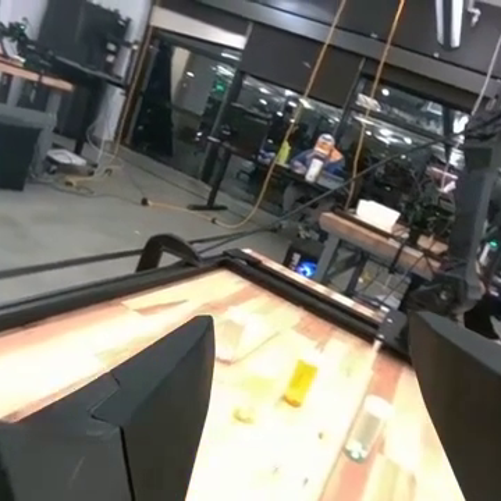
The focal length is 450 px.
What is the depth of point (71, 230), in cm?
265.7
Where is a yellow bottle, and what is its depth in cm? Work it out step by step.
Location: (309, 362)
Edges: (292, 403), (314, 351)
Size in pixels = √((314 − 292)² + (403 − 351)²) = 56 px
Physical size ≈ 6.2 cm
Distance = focal length × physical size ÷ size in pixels = 450 × 6.2 ÷ 56 = 49.8 cm
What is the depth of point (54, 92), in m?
2.930
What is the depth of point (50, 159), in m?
3.348
